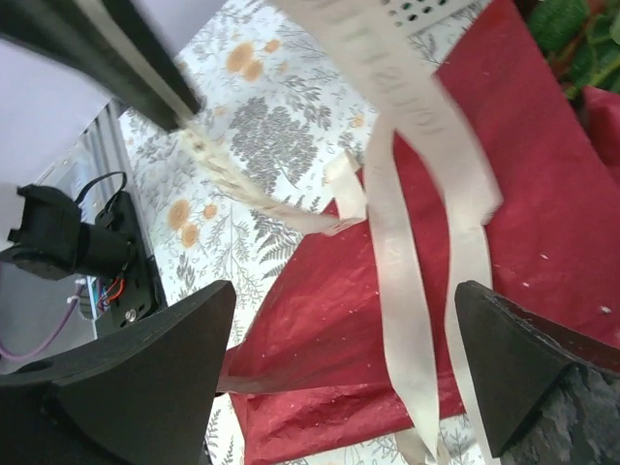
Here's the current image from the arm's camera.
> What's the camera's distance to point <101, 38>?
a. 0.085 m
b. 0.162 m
a.
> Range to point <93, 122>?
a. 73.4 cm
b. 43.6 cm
a.
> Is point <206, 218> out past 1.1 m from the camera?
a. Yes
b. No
b.
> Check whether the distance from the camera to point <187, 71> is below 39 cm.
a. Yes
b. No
b.
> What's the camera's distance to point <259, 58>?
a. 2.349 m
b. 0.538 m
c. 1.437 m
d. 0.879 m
b.
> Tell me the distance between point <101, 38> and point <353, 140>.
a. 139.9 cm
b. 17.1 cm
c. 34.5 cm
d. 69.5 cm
c.
